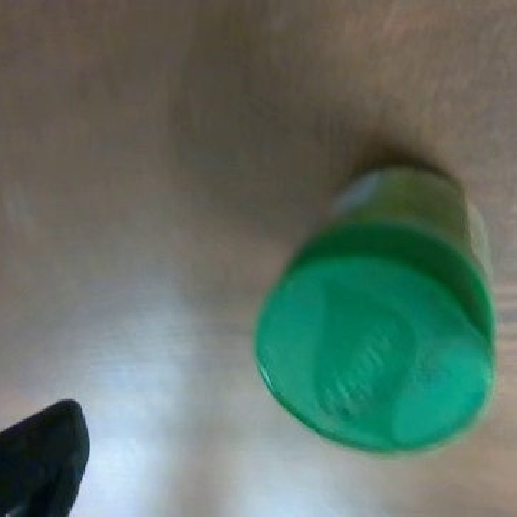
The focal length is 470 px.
remaining fingertip advance to the green-lidded jar @ [375, 328]? Give it in centimeters. Round it.

Depth-wise, along the approach, the green-lidded jar @ [375, 328] lies in front of the fingers by 3 cm.

Tell me whether the green-lidded jar @ [375, 328] sits left of the fingers. Return a boolean.

false

